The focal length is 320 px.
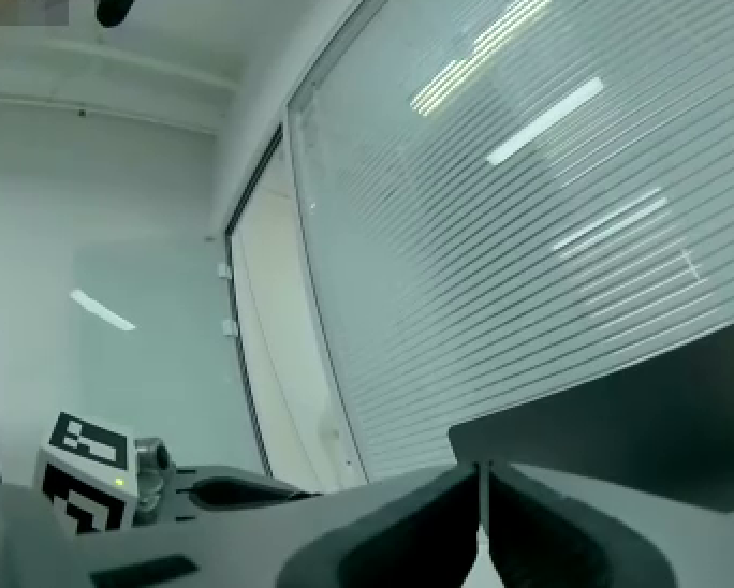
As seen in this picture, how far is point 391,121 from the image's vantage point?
79.4 centimetres

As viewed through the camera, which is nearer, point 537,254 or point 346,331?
point 537,254

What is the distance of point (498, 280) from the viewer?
516mm

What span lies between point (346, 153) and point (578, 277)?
772 millimetres

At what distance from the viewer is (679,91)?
10.75 inches

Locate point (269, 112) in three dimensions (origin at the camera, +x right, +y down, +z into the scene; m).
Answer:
(-0.502, -0.843, 1.499)

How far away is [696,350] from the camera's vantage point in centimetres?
23.9

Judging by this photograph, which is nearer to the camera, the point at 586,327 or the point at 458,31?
the point at 586,327

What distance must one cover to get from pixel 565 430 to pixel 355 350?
57.0 cm

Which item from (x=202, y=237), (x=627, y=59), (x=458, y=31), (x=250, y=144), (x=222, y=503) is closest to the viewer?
(x=222, y=503)

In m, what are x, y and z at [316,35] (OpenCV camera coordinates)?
(-0.288, -1.085, 1.239)

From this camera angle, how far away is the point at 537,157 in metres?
0.466

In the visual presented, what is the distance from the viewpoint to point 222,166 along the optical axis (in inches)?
82.27

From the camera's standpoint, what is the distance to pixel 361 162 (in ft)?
2.895

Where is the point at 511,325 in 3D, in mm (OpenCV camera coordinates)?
(234, 51, 492)

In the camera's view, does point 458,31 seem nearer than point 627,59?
No

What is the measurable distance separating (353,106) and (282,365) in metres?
1.408

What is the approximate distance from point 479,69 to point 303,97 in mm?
936

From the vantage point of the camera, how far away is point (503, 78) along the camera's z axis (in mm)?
529

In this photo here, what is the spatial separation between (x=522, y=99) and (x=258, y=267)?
160.4 cm

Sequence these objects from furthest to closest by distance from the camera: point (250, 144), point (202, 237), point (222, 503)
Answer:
point (202, 237) > point (250, 144) > point (222, 503)

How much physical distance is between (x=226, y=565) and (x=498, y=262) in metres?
0.540

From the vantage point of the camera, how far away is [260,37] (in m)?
1.928
